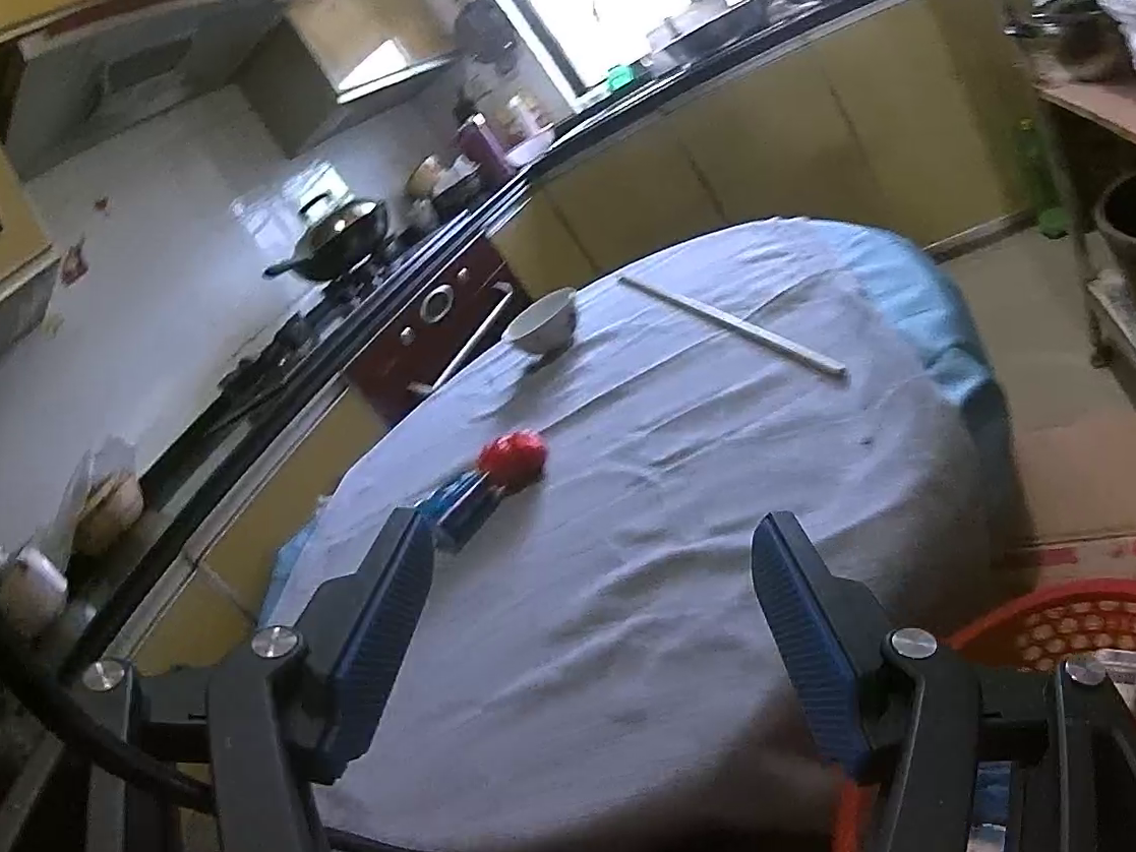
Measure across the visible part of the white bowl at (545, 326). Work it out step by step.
Physical span ≈ 9.5 cm
Edges: (517, 347), (576, 307)
Span in the image = √((576 − 517)² + (347 − 307)²) = 71 px
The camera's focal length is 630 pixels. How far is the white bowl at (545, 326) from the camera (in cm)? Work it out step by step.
Depth = focal length × physical span / span in the image = 630 × 9.5 / 71 = 84.3 cm
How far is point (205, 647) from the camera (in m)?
0.659
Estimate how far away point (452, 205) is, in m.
2.016
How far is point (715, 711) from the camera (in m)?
0.286
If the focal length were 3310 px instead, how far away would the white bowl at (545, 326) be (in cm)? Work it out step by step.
Depth = focal length × physical span / span in the image = 3310 × 9.5 / 71 = 442.9 cm
